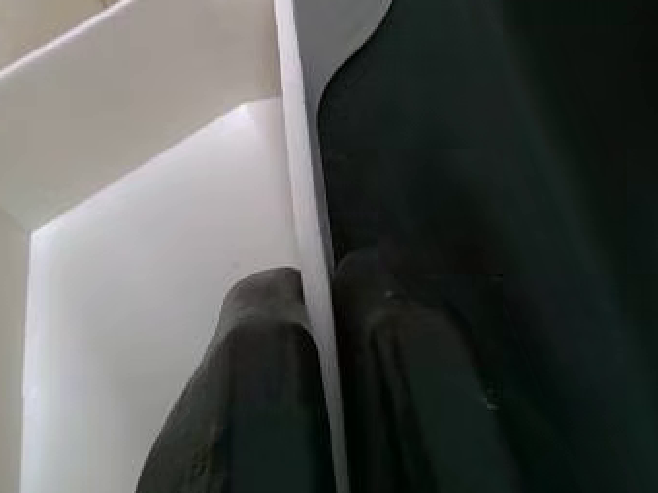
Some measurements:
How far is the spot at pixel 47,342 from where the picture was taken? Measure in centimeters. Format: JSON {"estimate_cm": 13.2}
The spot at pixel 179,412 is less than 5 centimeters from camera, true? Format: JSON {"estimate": false}
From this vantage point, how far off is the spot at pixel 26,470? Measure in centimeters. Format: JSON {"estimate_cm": 12.0}
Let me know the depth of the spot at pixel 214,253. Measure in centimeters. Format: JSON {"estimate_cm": 12.9}
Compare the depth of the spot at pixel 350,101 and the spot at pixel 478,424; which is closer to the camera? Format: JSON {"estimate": "spot at pixel 478,424"}
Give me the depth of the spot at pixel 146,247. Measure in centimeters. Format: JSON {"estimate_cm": 13.6}
